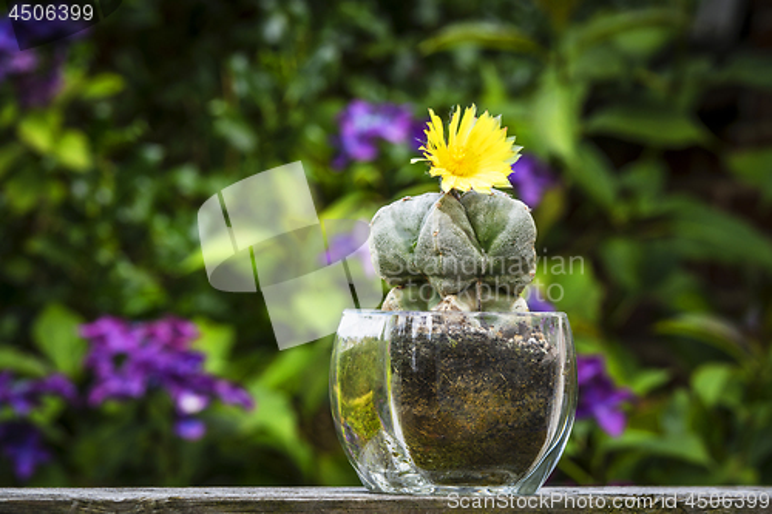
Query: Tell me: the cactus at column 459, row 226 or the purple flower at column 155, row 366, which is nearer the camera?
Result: the cactus
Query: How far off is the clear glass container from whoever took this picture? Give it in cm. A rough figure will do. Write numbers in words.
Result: forty-three centimetres
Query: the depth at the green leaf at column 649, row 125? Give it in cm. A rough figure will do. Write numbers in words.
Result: one hundred one centimetres
